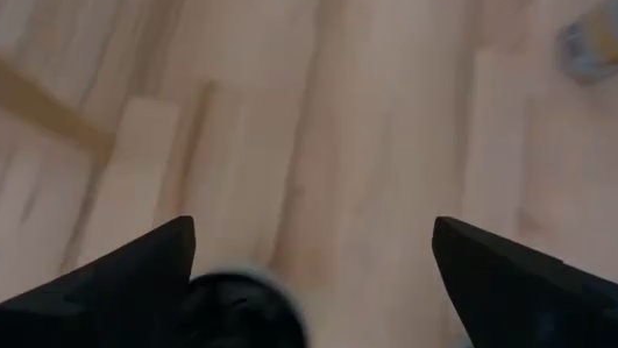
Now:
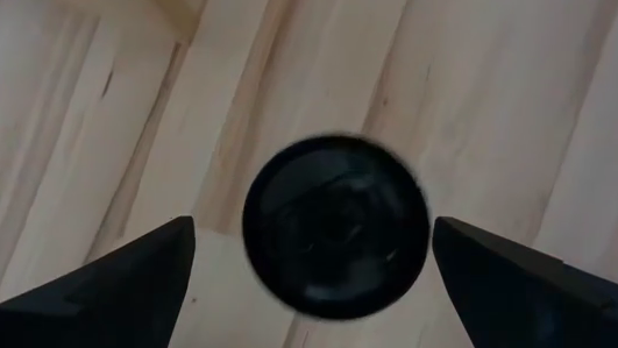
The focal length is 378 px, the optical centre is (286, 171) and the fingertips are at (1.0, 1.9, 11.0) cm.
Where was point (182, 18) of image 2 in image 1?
[97, 142]
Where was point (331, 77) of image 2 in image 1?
[245, 176]
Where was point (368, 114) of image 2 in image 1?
[283, 205]
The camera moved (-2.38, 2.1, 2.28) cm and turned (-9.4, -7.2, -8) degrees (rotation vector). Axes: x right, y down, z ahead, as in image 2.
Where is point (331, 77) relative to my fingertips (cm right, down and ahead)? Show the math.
In image 1: (245, 176)
Lens distortion: small
Without the rotation = (245, 176) rotated by (9.4, 7.2, 8) degrees = (296, 111)
Shift in x = 296 - 331 = -35 px
Pixels from centre = 296 - 286 = 10 px
Depth = (focal length * move right - pixels from centre * move ahead) / shift = (378 * (-2.38) - 10 * 2.28) / (-35) = (-899.64 - 22.8) / (-35) = -922.44 / (-35) = 26.4 cm
Right of the camera = (x - centre x) * depth / focal length = (331 - 286) * 26.4 / 378 = 3.1 cm
Down from the camera = (y - centre y) * depth / focal length = (77 - 171) * 26.4 / 378 = -6.6 cm
Offset = (right, down, depth) - fingertips = (3.1, -6.6, 26.4) - (1.0, 1.9, 11.0) = (2.1, -8.5, 15.4) cm
Would closing now pinch that exact spot? no
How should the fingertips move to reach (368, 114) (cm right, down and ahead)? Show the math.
In image 1: (283, 205)
Lens distortion: small
Without the rotation = (283, 205) rotated by (9.4, 7.2, 8) degrees = (330, 146)
Shift in x = 330 - 368 = -38 px
Pixels from centre = 330 - 286 = 44 px
Depth = (focal length * move right - pixels from centre * move ahead) / shift = (378 * (-2.38) - 44 * 2.28) / (-38) = (-899.64 - 100.32) / (-38) = -999.96 / (-38) = 26.3 cm
Right of the camera = (x - centre x) * depth / focal length = (368 - 286) * 26.3 / 378 = 5.7 cm
Down from the camera = (y - centre y) * depth / focal length = (114 - 171) * 26.3 / 378 = -4.0 cm
Offset = (right, down, depth) - fingertips = (5.7, -4.0, 26.3) - (1.0, 1.9, 11.0) = (4.7, -5.9, 15.3) cm
Would closing now pinch that exact spot? no
